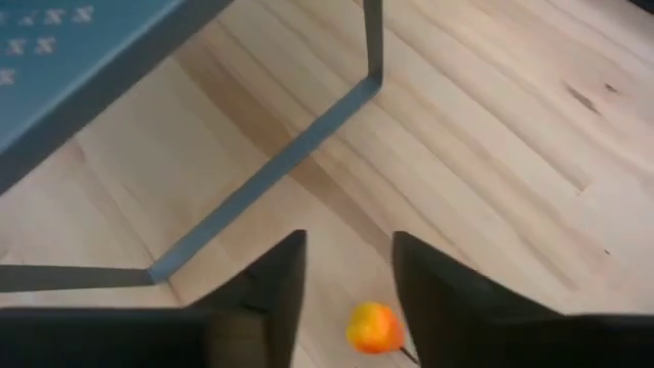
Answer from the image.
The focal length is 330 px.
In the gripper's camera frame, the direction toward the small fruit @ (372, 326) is down.
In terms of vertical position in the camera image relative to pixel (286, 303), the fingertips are further up.
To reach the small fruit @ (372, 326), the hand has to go right.
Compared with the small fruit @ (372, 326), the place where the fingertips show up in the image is higher.
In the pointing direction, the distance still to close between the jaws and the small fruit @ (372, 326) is 5.4 cm.
